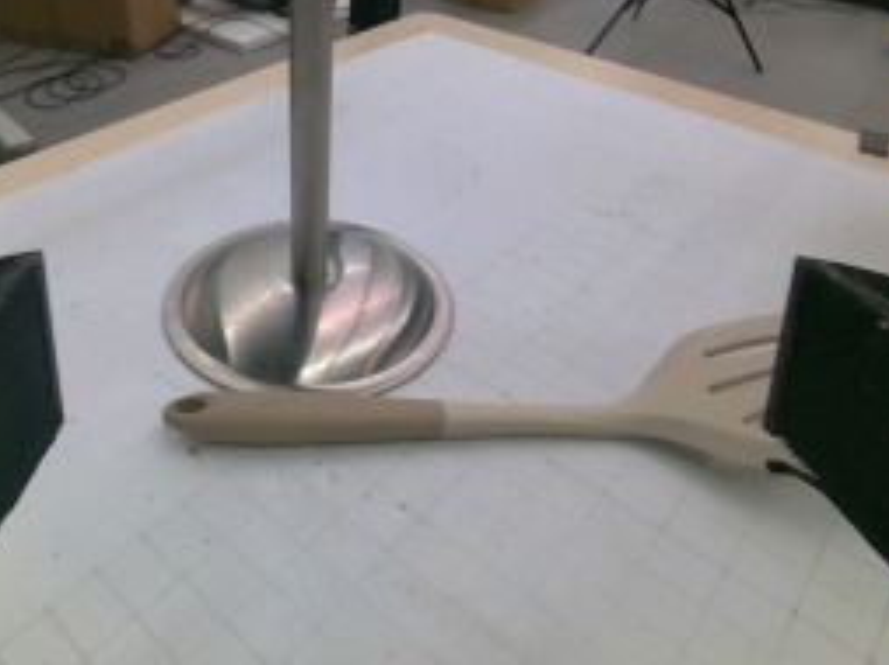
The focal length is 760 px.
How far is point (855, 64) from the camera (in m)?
2.502
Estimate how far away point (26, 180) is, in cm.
49.8
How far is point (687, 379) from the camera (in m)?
0.328
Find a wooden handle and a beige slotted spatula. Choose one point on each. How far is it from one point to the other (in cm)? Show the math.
Wooden handle: at (250, 418), depth: about 31.3 cm
Beige slotted spatula: at (694, 407), depth: about 31.6 cm
Difference in the image plane: about 18.5 cm
Depth difference = 31.6 - 31.3 = 0.3 cm
Total distance = sqrt(difference in the image plane^2 + depth difference^2) = sqrt(18.5^2 + 0.3^2) = 18.5 cm
